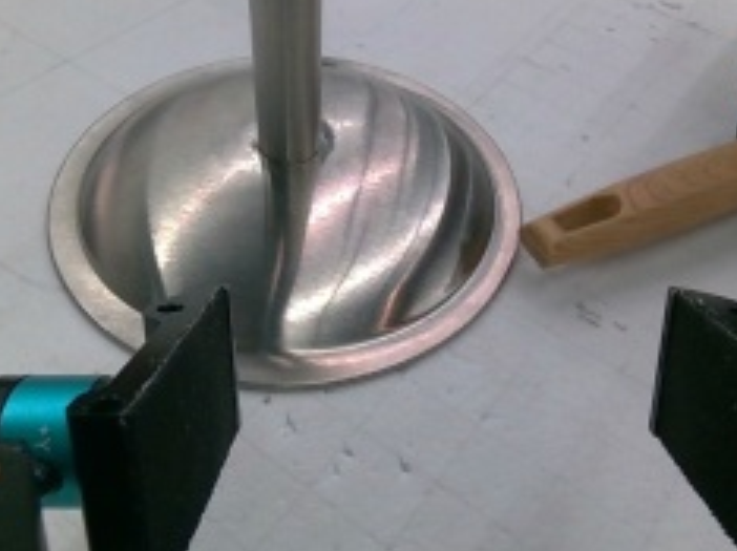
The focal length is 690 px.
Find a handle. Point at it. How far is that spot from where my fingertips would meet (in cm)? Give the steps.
Where the fingertips would meet: at (439, 344), depth ≈ 11.4 cm
Handle: at (707, 184), depth ≈ 21.4 cm
Ahead = object depth - fingertip depth = 21.4 - 11.4 = 10.0 cm
Right of the fingertips ≈ 9.3 cm
Down from the fingertips ≈ -4.4 cm
Total distance = √(ahead² + right² + down²) = √(10.0² + 9.3² + (-4.4)²) = 14.3 cm
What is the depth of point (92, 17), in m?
0.282
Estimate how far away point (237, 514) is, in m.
0.159
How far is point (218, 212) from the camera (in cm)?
21.1
